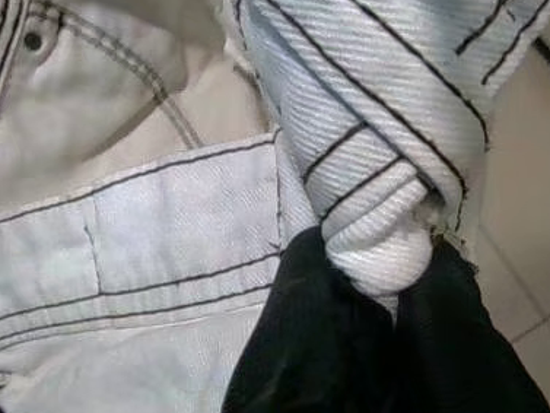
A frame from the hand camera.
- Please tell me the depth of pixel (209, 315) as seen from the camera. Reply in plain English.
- Measured from the camera, pixel (209, 315) is 4.6 inches away.
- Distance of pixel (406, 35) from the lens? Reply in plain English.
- Pixel (406, 35) appears at a camera distance of 2.6 inches.
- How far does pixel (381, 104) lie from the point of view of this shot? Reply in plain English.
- Pixel (381, 104) sits 2.5 inches from the camera.
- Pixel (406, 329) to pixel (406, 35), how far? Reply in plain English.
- Pixel (406, 329) and pixel (406, 35) are 1.3 inches apart.
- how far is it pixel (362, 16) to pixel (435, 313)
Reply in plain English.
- Between pixel (362, 16) and pixel (435, 313), the distance is 1.3 inches.
